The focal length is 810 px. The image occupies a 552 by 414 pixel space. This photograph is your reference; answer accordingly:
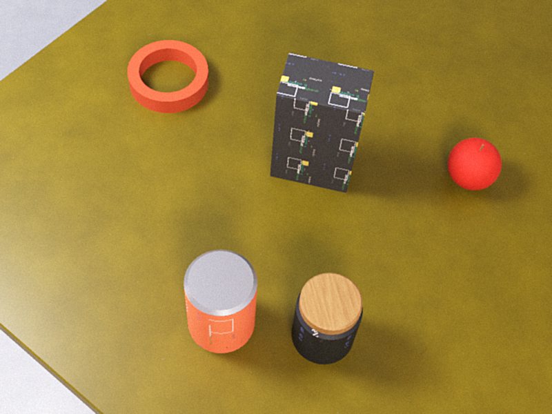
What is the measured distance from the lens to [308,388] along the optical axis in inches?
34.22

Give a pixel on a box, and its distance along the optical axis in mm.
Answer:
(319, 121), 893 mm

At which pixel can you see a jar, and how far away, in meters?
[326,318], 0.807 meters

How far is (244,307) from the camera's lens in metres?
0.799

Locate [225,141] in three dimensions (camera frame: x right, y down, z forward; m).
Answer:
(-0.064, -0.084, 1.032)

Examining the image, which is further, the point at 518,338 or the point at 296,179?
the point at 296,179

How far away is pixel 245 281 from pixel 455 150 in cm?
33.7

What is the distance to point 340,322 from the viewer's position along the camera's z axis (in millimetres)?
805

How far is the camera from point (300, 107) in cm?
88.0

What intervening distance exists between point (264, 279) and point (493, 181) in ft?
1.006

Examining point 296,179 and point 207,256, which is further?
point 296,179

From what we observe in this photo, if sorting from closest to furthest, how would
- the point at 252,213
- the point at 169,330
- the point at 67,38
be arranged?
the point at 169,330
the point at 252,213
the point at 67,38

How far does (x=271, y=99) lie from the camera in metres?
1.072

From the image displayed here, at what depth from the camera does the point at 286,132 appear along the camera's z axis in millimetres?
924

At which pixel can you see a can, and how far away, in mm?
(221, 300), 798 mm

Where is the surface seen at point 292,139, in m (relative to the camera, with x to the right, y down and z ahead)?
(0.019, -0.079, 0.931)

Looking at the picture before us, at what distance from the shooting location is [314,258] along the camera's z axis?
0.951 meters

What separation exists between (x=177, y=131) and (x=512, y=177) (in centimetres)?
43.2

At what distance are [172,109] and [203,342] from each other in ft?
1.085

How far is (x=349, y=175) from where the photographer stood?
38.07 inches
